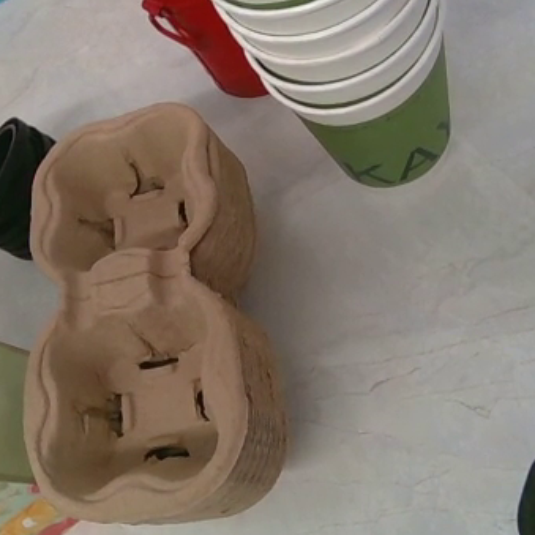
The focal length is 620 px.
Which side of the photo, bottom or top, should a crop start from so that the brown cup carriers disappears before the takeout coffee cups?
Bottom

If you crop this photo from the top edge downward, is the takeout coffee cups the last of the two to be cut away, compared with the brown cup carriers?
No

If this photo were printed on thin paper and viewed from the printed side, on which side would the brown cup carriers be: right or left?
Left

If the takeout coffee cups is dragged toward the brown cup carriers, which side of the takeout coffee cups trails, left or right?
Right

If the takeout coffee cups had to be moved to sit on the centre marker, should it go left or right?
Left

